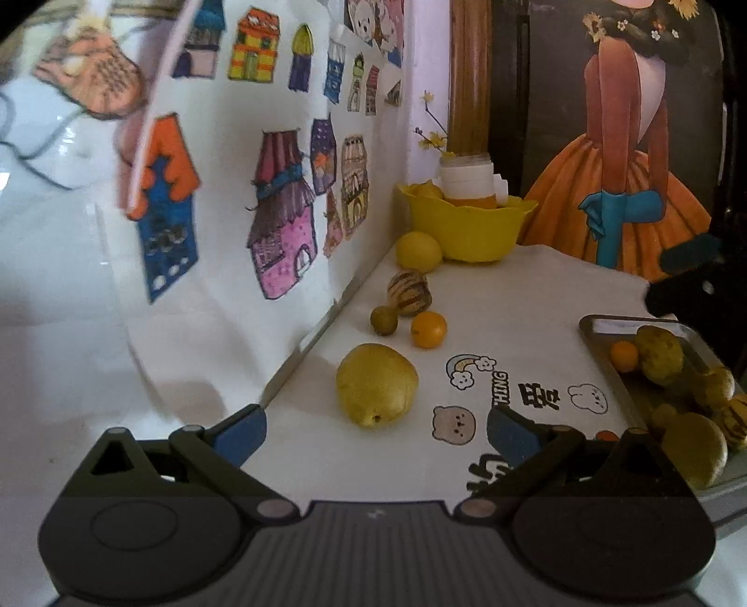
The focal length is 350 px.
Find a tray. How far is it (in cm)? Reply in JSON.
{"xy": [602, 327], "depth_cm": 35.2}
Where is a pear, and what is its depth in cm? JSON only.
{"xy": [376, 384], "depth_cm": 21.1}
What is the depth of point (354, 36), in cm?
23.8
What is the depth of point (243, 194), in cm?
17.6
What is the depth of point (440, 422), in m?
0.24
